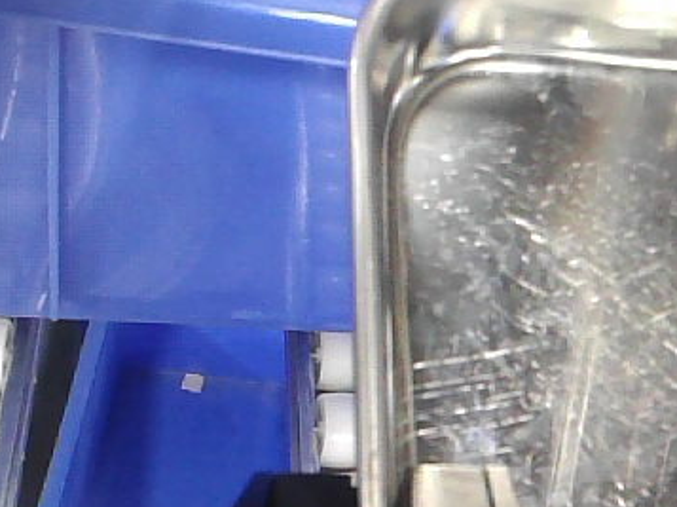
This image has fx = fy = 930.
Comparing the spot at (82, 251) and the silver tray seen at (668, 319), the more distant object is the spot at (82, 251).
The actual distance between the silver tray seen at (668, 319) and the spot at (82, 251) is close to 9 inches.
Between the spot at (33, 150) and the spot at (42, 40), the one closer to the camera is the spot at (42, 40).
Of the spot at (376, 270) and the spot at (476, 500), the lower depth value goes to the spot at (476, 500).
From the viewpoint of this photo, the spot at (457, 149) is 6 inches away.
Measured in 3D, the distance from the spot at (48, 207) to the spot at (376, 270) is 9 inches.
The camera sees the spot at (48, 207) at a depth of 13 inches.
